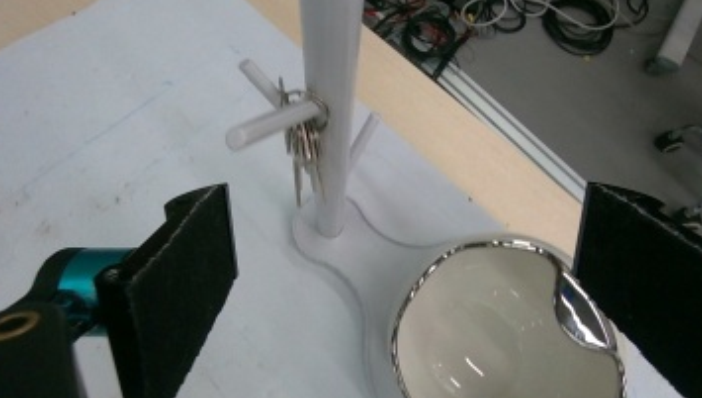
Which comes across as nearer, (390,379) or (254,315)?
(390,379)

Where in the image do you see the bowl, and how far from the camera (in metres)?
[495,347], 0.311 metres

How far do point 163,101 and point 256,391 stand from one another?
256mm

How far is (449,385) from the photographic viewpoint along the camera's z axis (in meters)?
0.302

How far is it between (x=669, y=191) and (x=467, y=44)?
27.12 inches

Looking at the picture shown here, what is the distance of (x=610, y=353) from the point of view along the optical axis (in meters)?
0.217

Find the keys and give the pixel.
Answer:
[305, 147]

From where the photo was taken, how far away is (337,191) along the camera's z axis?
254mm

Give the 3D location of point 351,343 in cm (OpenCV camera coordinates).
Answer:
(0.0, 10.6, 31.9)

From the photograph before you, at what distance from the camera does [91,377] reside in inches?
11.87

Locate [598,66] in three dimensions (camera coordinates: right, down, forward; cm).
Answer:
(75.3, -40.4, 127.9)

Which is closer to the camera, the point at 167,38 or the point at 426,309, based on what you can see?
the point at 426,309

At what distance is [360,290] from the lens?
319 millimetres

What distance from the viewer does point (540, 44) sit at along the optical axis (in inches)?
50.98

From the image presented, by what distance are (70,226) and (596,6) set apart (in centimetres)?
154.6

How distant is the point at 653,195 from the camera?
112.9 cm

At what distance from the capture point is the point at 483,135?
41.1cm

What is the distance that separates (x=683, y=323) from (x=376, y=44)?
1.365 ft

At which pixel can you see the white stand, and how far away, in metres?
[327,80], 0.153 metres

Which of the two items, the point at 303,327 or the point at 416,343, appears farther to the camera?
the point at 303,327
